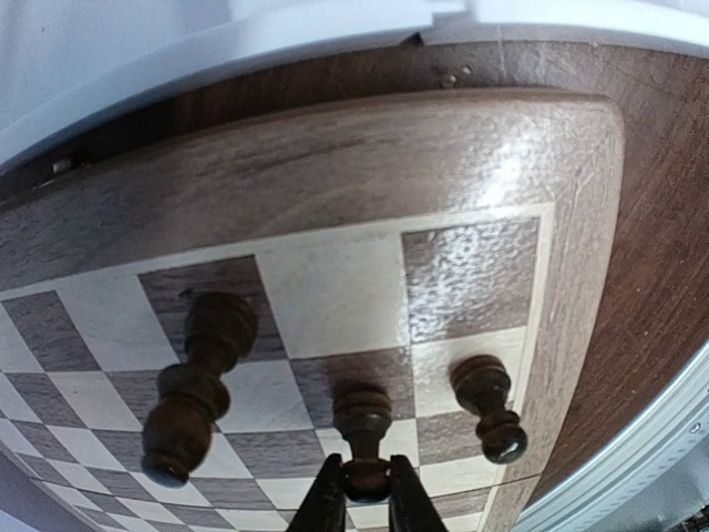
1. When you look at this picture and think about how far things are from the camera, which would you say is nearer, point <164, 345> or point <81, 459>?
Going with point <164, 345>.
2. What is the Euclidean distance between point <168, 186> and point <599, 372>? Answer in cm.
Looks like 17.1 cm.
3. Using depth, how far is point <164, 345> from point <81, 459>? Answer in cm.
Estimated: 10.7 cm.
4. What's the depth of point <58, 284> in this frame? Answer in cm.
About 7.6 cm.
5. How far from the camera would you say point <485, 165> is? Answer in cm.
Roughly 6.7 cm from the viewpoint.
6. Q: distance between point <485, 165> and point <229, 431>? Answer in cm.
Around 10.4 cm.
